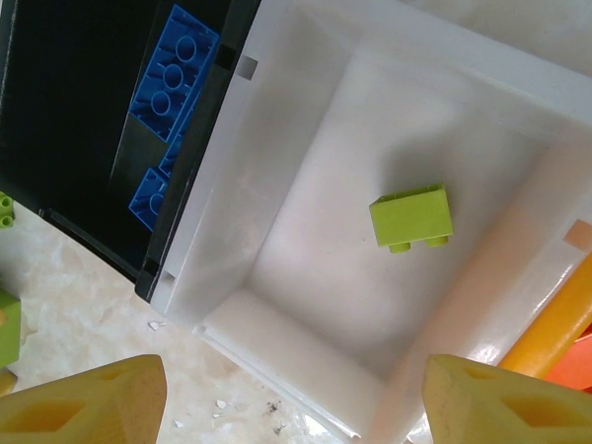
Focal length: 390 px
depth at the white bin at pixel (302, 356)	206mm
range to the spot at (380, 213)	167mm
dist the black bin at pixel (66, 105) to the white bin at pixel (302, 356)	183mm
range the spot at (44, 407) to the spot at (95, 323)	262mm
